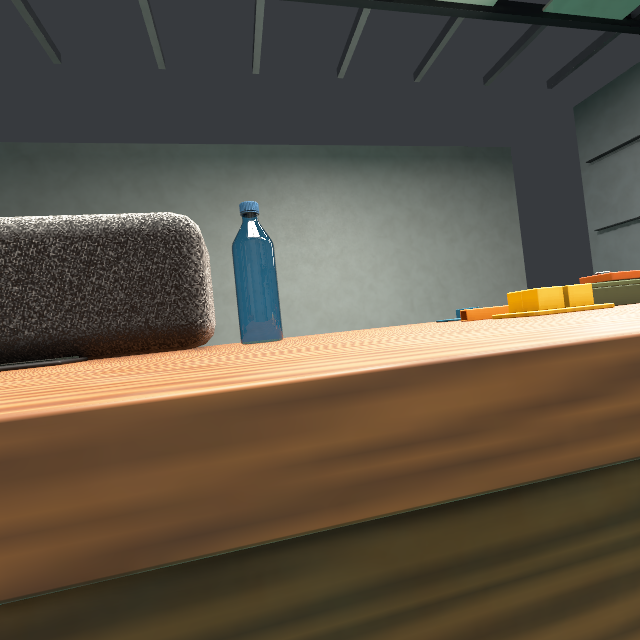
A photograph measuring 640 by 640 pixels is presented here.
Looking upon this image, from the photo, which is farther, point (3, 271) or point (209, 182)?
point (209, 182)

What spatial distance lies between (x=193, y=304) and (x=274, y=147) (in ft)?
26.108

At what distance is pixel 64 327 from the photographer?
2.278ft

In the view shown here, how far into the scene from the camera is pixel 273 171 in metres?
7.773

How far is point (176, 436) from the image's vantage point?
4.26 inches

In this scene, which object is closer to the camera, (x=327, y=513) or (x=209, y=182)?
(x=327, y=513)

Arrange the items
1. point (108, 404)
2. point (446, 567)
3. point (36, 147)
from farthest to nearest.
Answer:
point (36, 147) → point (446, 567) → point (108, 404)

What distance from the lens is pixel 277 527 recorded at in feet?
0.372

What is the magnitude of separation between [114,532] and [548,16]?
7.486 m

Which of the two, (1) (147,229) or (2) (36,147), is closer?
(1) (147,229)

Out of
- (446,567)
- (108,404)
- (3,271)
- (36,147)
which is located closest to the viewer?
(108,404)

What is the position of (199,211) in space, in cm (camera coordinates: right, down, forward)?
(-242.7, -218.5, 740.7)

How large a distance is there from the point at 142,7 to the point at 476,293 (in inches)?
310.35

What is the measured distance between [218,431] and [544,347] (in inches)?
4.72

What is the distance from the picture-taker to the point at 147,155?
7.245 metres

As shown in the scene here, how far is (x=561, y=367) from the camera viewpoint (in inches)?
5.45

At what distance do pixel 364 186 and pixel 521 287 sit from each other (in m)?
4.547

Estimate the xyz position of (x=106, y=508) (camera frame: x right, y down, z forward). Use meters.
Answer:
(-0.060, 0.053, 0.103)

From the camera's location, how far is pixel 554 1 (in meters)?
4.997

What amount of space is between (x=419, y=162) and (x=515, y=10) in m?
3.509

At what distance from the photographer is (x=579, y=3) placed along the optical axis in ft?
16.647

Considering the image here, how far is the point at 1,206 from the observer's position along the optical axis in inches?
262.33

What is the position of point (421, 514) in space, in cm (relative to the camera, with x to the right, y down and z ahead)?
(3.7, 7.1, 13.4)
